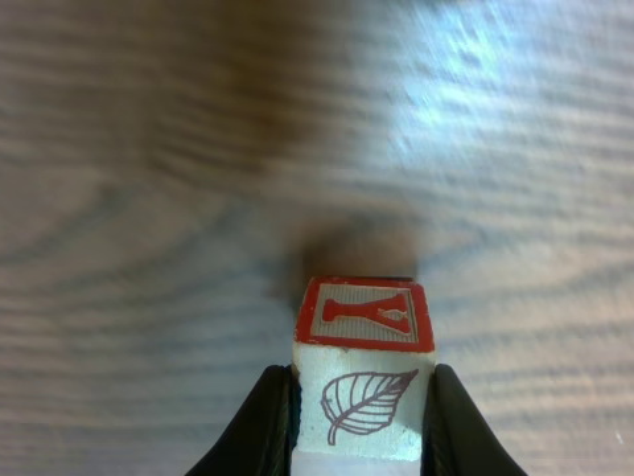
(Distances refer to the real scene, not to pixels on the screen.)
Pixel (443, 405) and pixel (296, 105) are 7 cm apart.
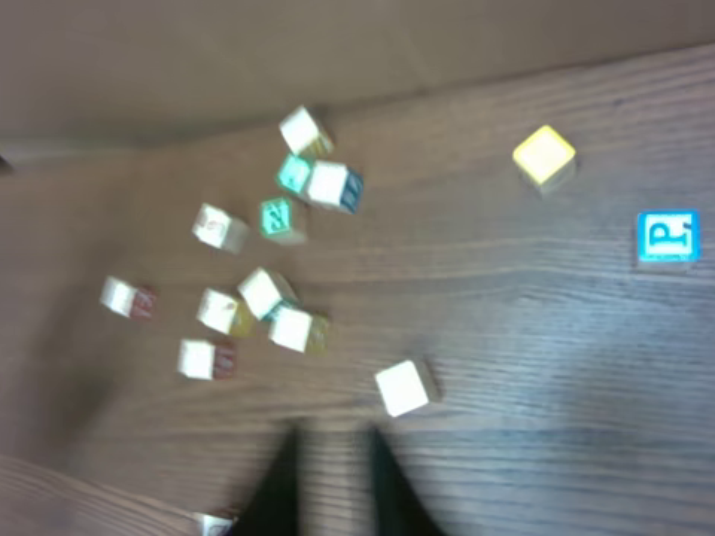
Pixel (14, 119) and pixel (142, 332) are 33 cm apart.
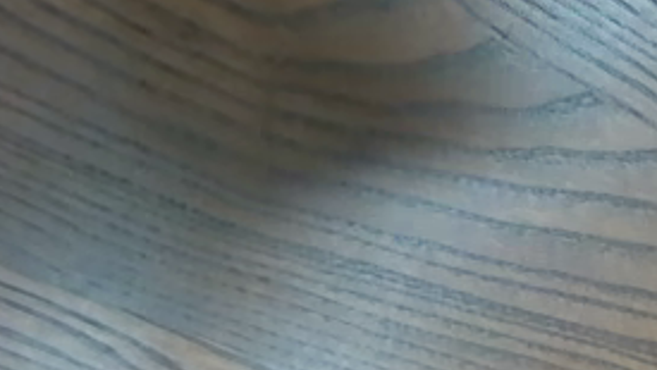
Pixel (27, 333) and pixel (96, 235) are 4 cm apart.
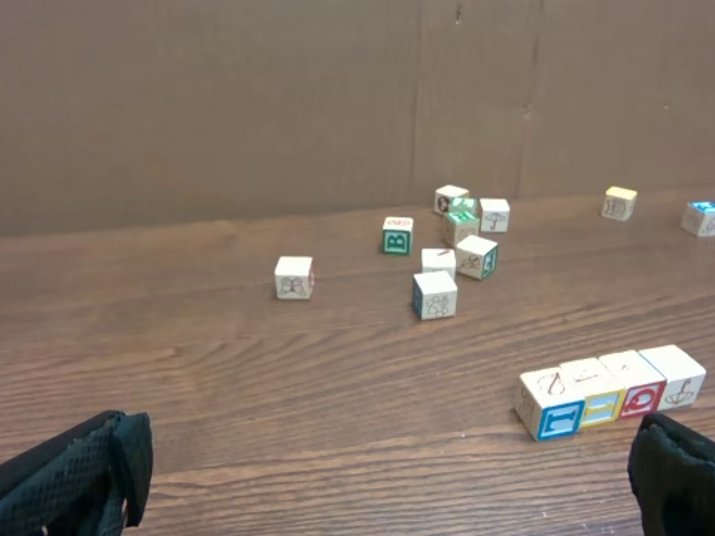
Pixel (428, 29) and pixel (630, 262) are 34 cm apart.
